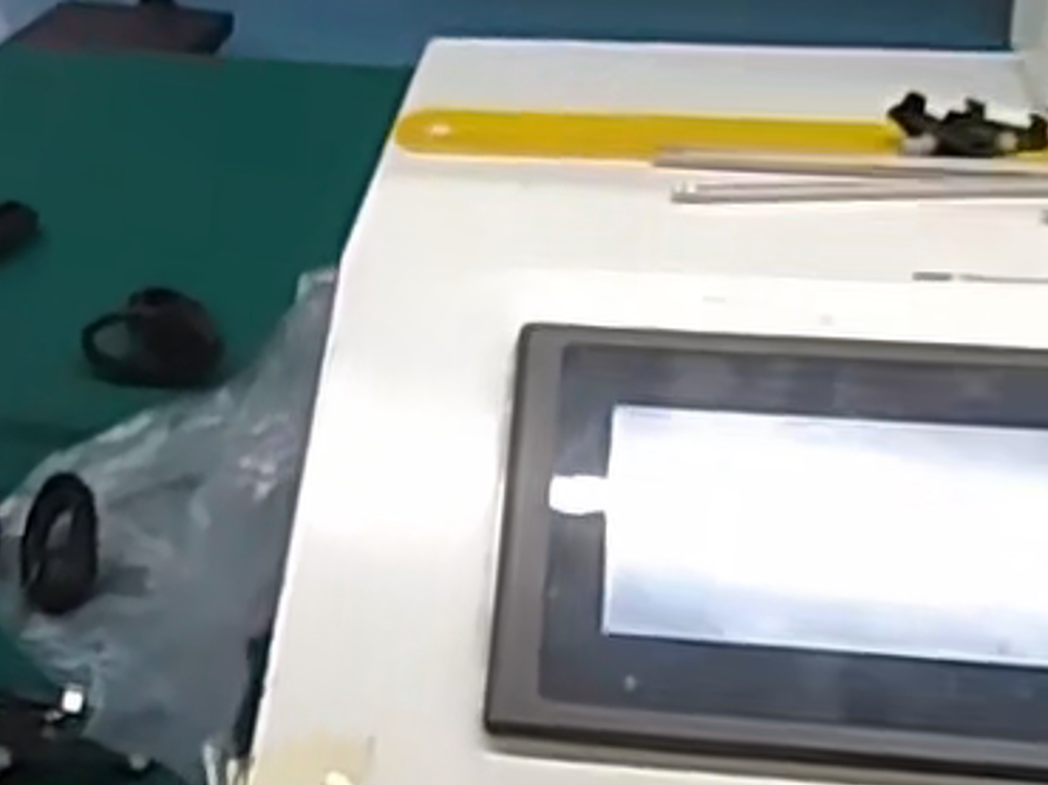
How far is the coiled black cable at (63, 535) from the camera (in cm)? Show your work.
Edge pixels: (58, 471), (58, 617)
Actual span ≈ 6.7 cm
Span in the image = 617 - 471 = 146 px
Focal length ≈ 1680 px
Distance = focal length * actual span / span in the image = 1680 * 6.7 / 146 = 77.1 cm
